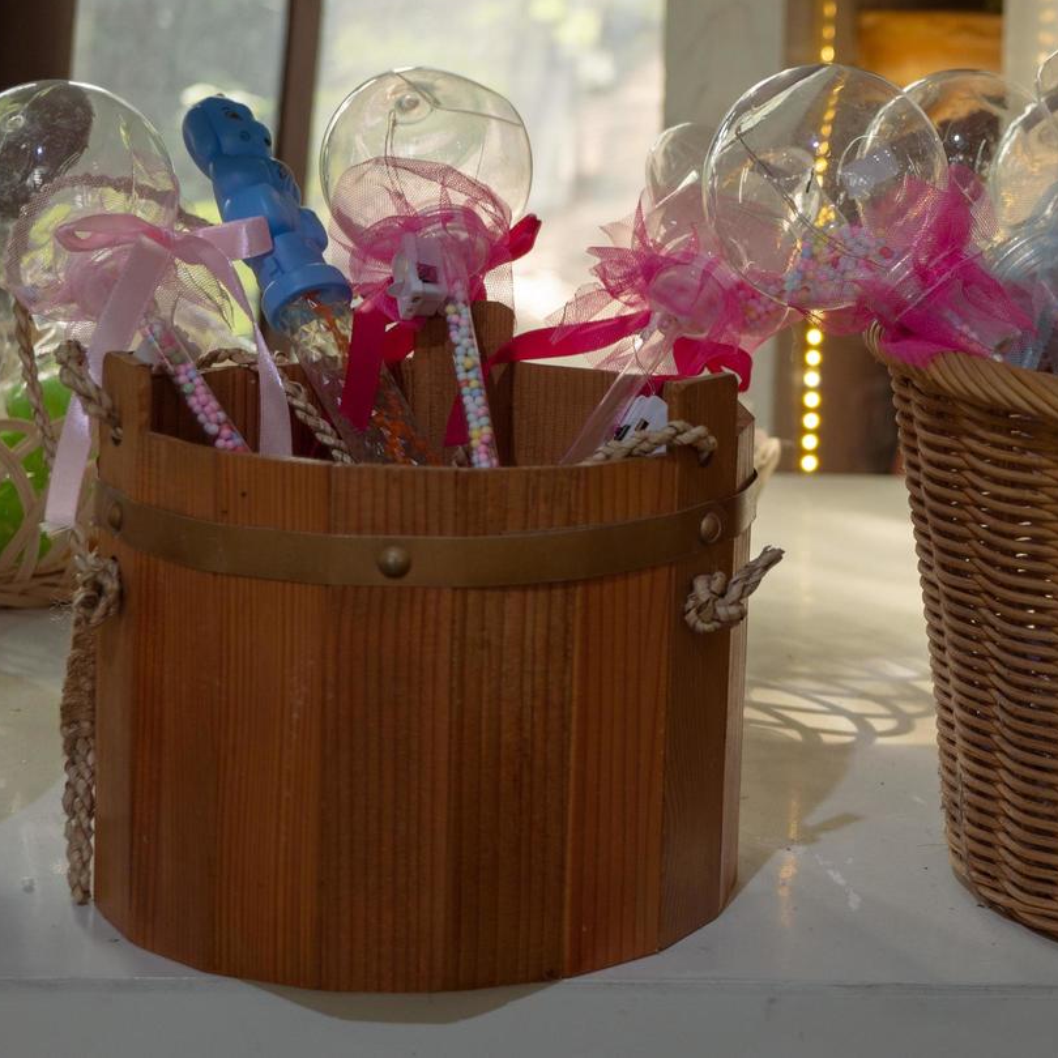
(1) 11 cm wide hole, the wooden bucket pass or not
Solution: No.
(2) Looking at the glass bulb ornament @ (820, 186), how wide is it? In centimetres, please.
Solution: 9.5 cm.
(3) What's the z-distance of the glass bulb ornament @ (820, 186) from the camera? In centimetres, please.
Solution: 112.0 cm.
(4) Give me the range from the camera to the blue plastic toy figure @ (301, 281). In centimetres, please.
Solution: 113.9 cm.
(5) Need depth of the wooden bucket from the camera. In centimetres, please.
Solution: 105.2 cm.
